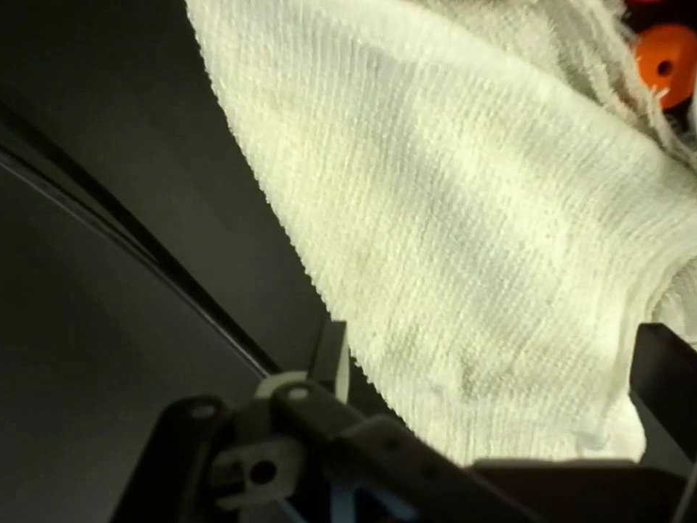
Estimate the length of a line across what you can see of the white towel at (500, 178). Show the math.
Actual size ≈ 17.8 cm
Edge pixels: (315, 284), (650, 93)
Size in pixels = √((650 - 315)² + (284 - 93)²) = 386 px
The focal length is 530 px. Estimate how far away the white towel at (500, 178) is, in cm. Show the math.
Distance = focal length · actual size / size in pixels = 530 · 17.8 / 386 = 24.4 cm
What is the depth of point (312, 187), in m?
0.255
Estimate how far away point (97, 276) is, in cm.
30.1
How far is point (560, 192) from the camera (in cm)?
24.7
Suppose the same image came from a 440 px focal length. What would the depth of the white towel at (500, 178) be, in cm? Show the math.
Distance = focal length · actual size / size in pixels = 440 · 17.8 / 386 = 20.3 cm
